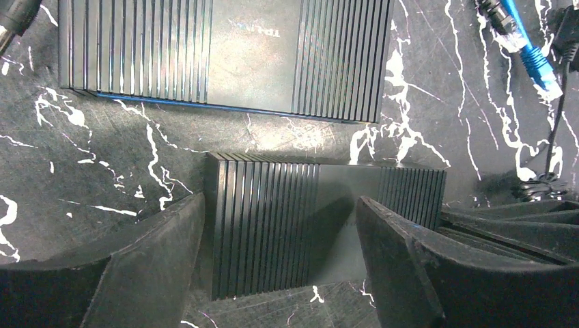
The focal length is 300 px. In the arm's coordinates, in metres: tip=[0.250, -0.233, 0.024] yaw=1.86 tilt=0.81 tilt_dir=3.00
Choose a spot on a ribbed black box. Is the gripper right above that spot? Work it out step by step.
Ribbed black box: at (286, 57)
Going straight down, the gripper lands at: (279, 201)
Gap right in the picture ≈ -0.001 m
Gap up in the picture ≈ 0.068 m
Picture right, in the arm's axes = (cos(yaw), sin(yaw)) = (cos(1.86), sin(1.86)) = (-0.285, 0.958)
Picture up, in the arm's axes = (-sin(yaw), cos(yaw)) = (-0.958, -0.285)
Move = gap right · picture right + gap up · picture up = -0.001 · (-0.285, 0.958) + 0.068 · (-0.958, -0.285) = (-0.065, -0.020) m
Goal = tip + move = (0.250, -0.233) + (-0.065, -0.020) = (0.185, -0.253) m
Distance to move = √((-0.065)² + (-0.020)²) = 0.068 m
Lined up (within 0.02 m)? 0.068 ≥ 0.02, so no
